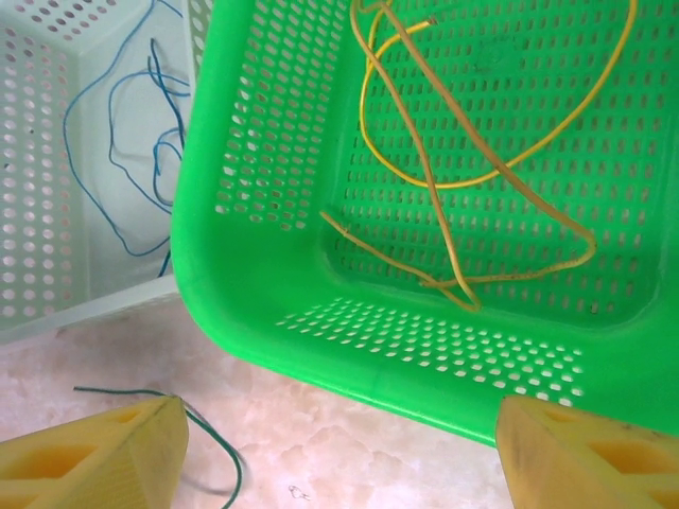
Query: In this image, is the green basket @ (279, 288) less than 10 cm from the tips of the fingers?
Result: No.
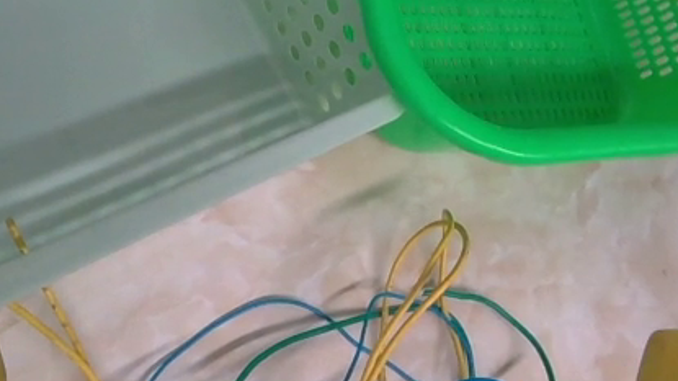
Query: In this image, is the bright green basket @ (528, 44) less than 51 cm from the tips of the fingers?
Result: Yes.
